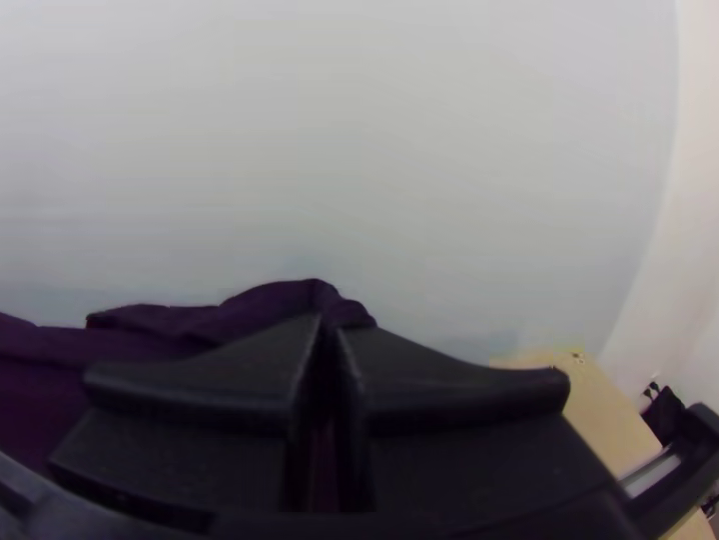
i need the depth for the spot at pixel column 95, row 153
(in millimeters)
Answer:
I'd say 235 mm.
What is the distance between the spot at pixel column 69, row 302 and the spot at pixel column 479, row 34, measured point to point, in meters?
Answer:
Around 0.54 m, point to point.
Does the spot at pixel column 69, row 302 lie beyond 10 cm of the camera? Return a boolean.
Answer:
True
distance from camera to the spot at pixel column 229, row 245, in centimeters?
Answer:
Approximately 31 cm.
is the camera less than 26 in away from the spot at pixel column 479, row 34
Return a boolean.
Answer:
True
